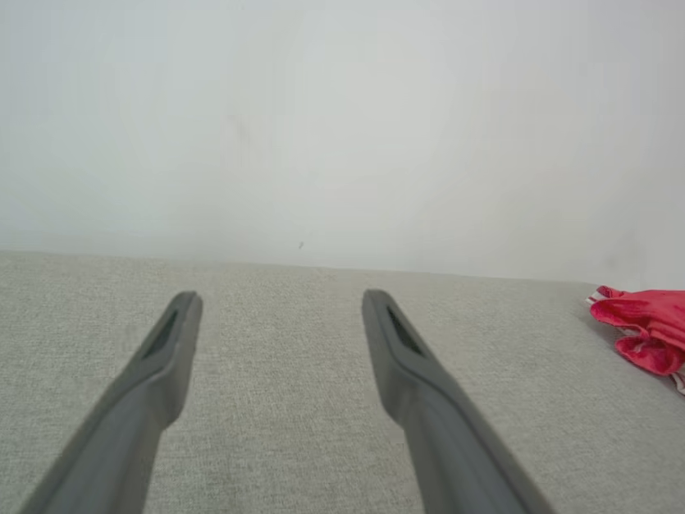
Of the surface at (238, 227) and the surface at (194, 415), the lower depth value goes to the surface at (194, 415).
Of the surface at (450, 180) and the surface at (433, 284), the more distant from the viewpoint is the surface at (450, 180).
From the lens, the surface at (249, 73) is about 51.4 centimetres away.
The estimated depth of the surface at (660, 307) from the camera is 40.6 centimetres.
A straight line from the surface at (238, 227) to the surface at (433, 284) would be 31.6 centimetres long.
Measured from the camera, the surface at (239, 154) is 55.5 centimetres away.
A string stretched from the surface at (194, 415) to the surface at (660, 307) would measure 42.3 centimetres.
